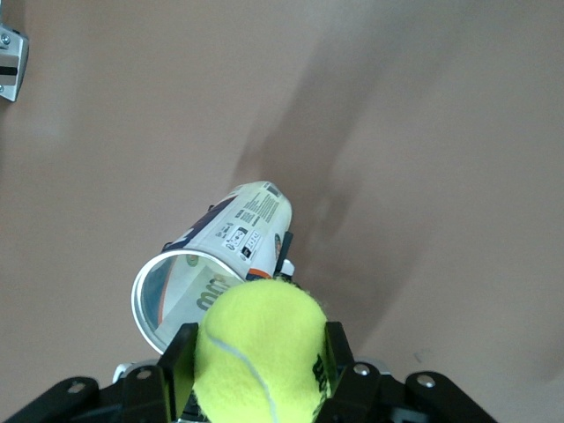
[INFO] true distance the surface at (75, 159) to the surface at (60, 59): 0.124 m.
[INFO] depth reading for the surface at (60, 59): 0.413 m.
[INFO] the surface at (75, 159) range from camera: 0.455 m.
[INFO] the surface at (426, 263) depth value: 0.446 m.
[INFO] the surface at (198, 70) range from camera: 0.398 m.
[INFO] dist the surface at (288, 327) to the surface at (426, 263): 0.363 m.
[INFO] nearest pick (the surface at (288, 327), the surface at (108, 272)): The surface at (288, 327).
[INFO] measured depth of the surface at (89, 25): 0.395 m.
